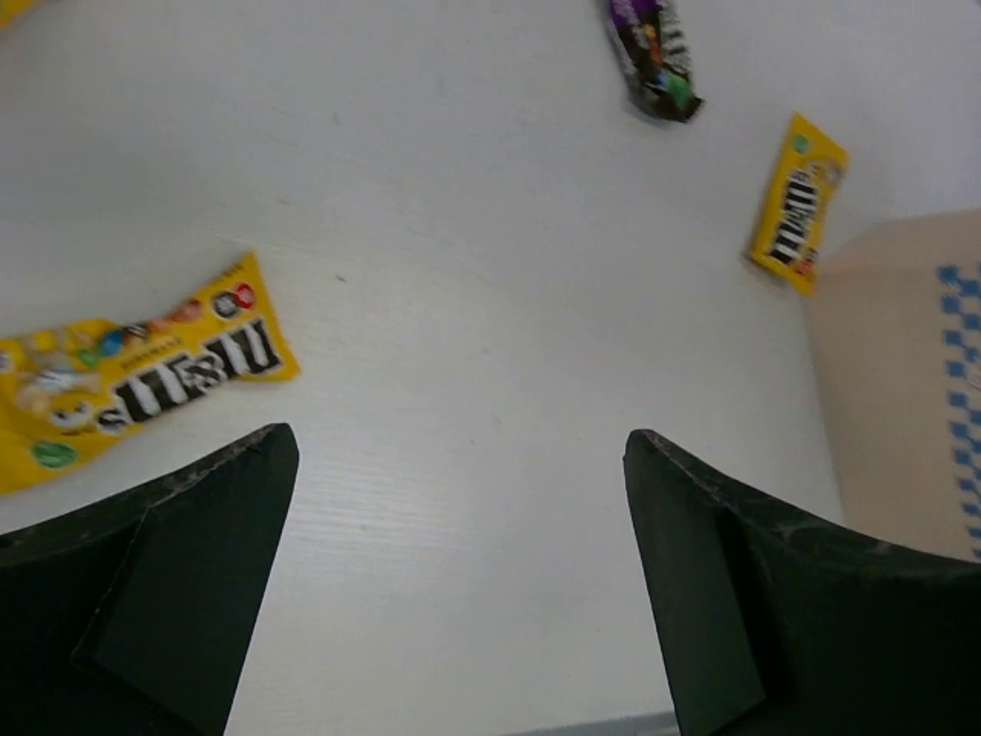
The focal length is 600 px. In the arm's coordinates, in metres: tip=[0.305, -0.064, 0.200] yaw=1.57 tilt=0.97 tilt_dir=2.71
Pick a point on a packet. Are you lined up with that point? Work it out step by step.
Packet: at (641, 26)
Going straight down, the gripper lands at: (284, 394)
Gap right in the picture ≈ 0.211 m
Gap up in the picture ≈ 0.227 m
Picture right, in the arm's axes = (cos(yaw), sin(yaw)) = (cos(1.57), sin(1.57)) = (0.001, 1.000)
Picture up, in the arm's axes = (-sin(yaw), cos(yaw)) = (-1.000, 0.001)
Move = gap right × picture right + gap up × picture up = 0.211 × (0.001, 1.000) + 0.227 × (-1.000, 0.001) = (-0.227, 0.211) m
New position = tip + move = (0.305, -0.064) + (-0.227, 0.211) = (0.078, 0.147) m
Length of the move = √((-0.227)² + 0.211²) = 0.310 m
Lined up (within 0.02 m)? 0.310 ≥ 0.02, so no
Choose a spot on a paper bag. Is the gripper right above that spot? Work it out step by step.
Paper bag: at (894, 310)
Going straight down, the gripper lands at: (284, 394)
Gap right in the picture ≈ 0.418 m
Gap up in the picture ≈ 0.054 m
Picture right, in the arm's axes = (cos(yaw), sin(yaw)) = (cos(1.57), sin(1.57)) = (0.001, 1.000)
Picture up, in the arm's axes = (-sin(yaw), cos(yaw)) = (-1.000, 0.001)
Move = gap right × picture right + gap up × picture up = 0.418 × (0.001, 1.000) + 0.054 × (-1.000, 0.001) = (-0.054, 0.418) m
New position = tip + move = (0.305, -0.064) + (-0.054, 0.418) = (0.251, 0.354) m
Length of the move = √((-0.054)² + 0.418²) = 0.421 m
Lined up (within 0.02 m)? 0.421 ≥ 0.02, so no
